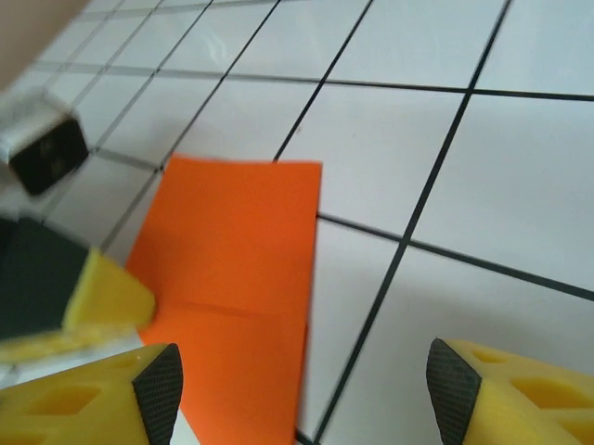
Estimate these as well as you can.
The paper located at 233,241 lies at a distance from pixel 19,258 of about 104 millimetres.
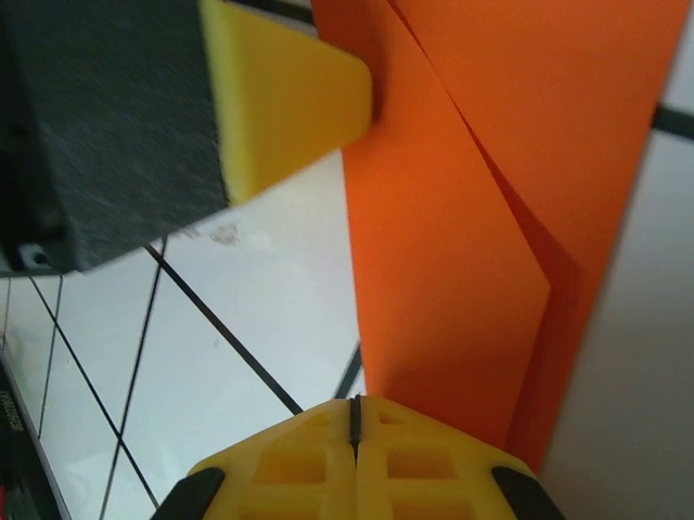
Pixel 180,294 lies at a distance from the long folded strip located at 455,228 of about 116 millimetres.
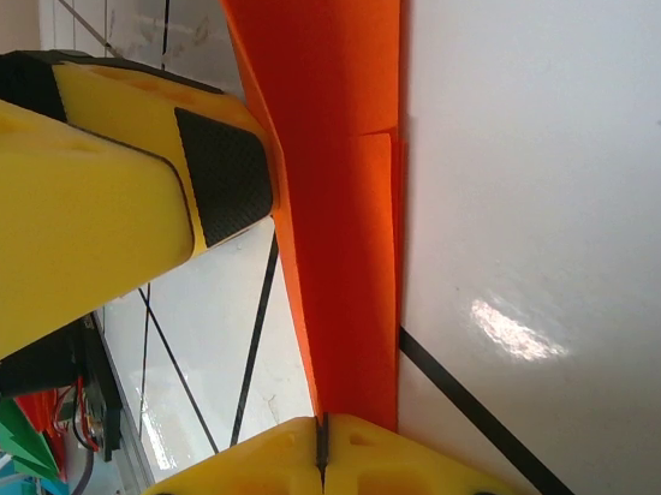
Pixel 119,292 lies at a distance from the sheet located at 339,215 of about 40 millimetres.
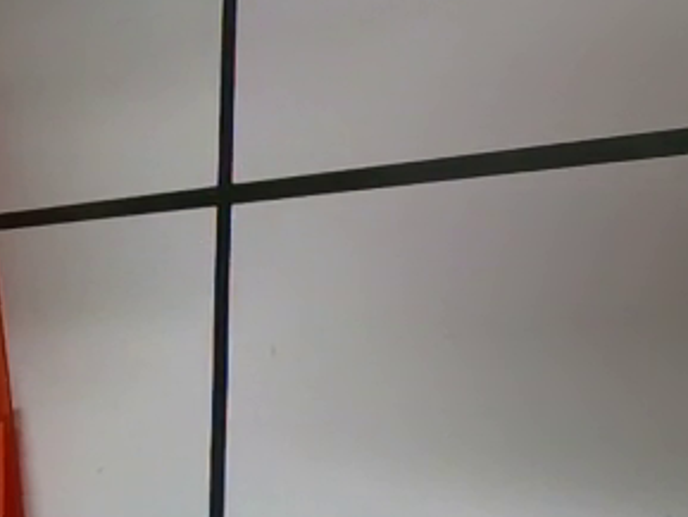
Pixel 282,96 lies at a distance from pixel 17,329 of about 88 millimetres.
